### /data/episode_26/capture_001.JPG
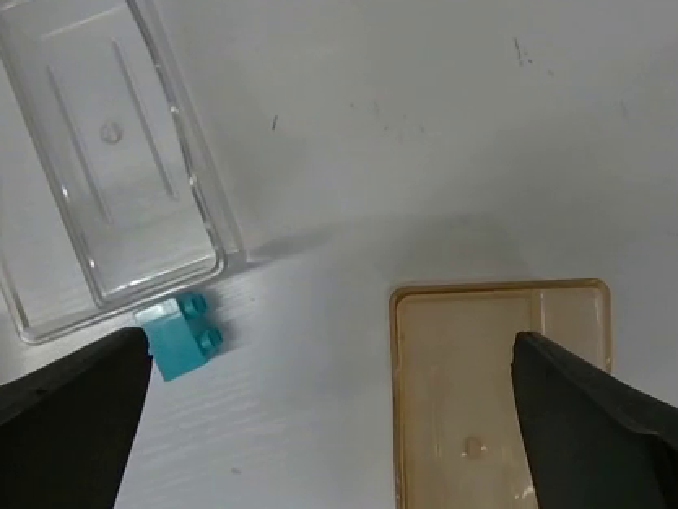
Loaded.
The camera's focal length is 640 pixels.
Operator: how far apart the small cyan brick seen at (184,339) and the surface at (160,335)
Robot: 10 mm
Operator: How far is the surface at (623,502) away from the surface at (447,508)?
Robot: 220 mm
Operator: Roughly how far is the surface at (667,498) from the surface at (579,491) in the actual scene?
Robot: 31 mm
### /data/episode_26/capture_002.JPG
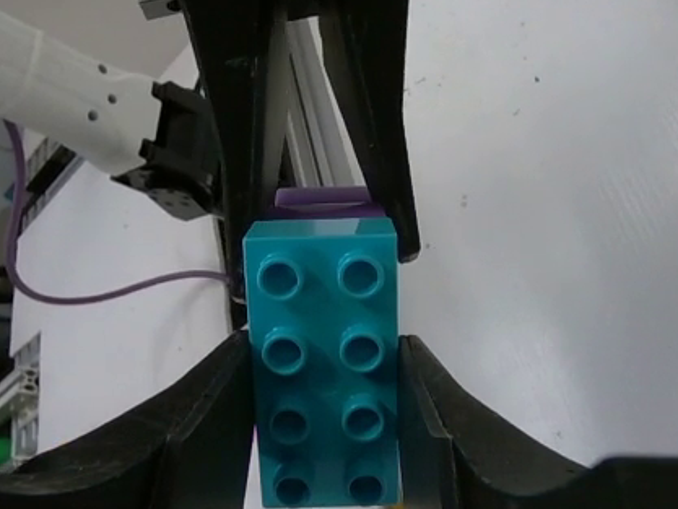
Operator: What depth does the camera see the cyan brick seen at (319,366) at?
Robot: 135 mm
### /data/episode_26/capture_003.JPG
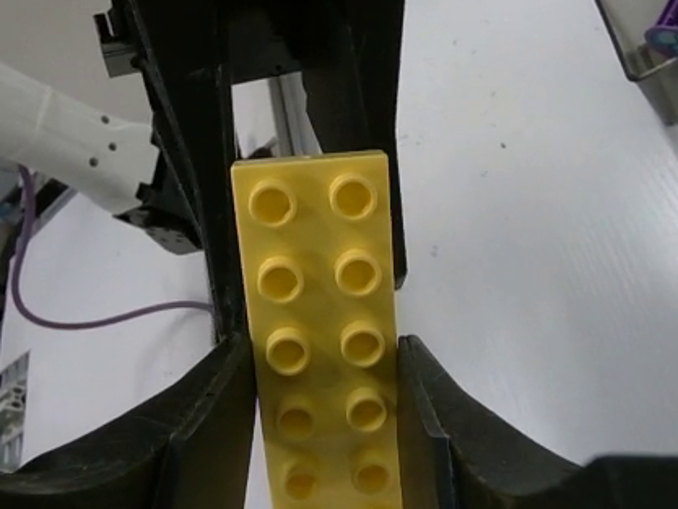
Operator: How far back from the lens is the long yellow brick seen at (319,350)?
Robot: 140 mm
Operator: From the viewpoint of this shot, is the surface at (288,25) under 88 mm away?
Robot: No
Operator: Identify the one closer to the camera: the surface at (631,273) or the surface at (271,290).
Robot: The surface at (271,290)
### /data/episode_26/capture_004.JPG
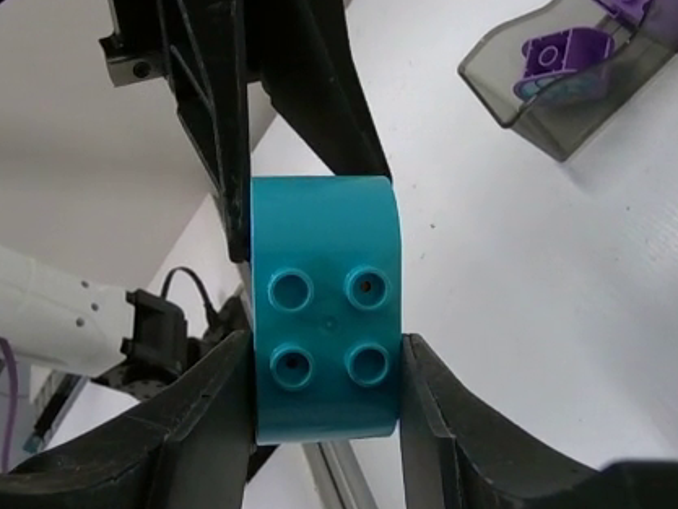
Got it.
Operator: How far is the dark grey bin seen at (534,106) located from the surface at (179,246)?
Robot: 588 mm
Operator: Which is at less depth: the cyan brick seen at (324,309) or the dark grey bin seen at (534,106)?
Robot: The cyan brick
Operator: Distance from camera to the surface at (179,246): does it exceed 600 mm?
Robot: Yes
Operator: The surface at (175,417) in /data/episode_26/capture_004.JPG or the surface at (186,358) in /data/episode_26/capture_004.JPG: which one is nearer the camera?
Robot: The surface at (175,417) in /data/episode_26/capture_004.JPG
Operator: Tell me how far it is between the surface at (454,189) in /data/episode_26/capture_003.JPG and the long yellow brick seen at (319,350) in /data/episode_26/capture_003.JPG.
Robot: 370 mm
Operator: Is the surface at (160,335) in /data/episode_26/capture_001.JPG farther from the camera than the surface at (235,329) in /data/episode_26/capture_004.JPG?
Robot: No
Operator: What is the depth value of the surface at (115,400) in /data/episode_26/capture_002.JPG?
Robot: 690 mm
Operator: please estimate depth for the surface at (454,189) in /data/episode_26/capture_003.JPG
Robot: 491 mm
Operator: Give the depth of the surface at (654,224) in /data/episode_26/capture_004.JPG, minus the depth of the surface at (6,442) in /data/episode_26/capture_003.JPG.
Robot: -501 mm
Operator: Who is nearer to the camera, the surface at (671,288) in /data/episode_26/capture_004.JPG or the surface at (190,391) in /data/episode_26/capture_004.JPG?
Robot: The surface at (190,391) in /data/episode_26/capture_004.JPG
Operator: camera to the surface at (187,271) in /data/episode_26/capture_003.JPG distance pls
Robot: 700 mm
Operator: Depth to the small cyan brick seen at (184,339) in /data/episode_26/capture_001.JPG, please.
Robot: 262 mm
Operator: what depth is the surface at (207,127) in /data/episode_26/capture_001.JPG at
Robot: 291 mm
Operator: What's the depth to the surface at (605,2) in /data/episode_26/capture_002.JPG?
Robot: 401 mm
